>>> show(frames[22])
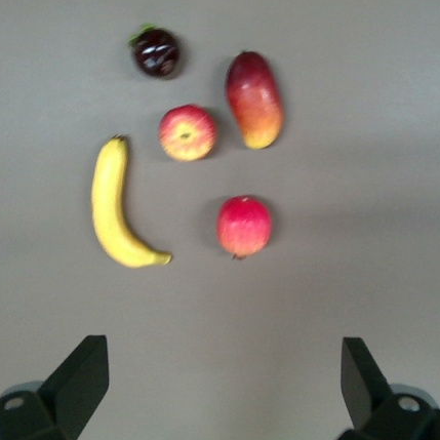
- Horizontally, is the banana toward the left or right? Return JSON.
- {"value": "left"}
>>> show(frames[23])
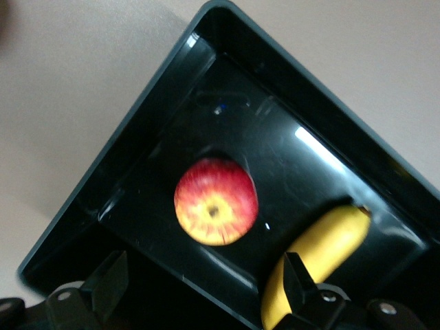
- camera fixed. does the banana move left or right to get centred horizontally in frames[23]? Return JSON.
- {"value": "left"}
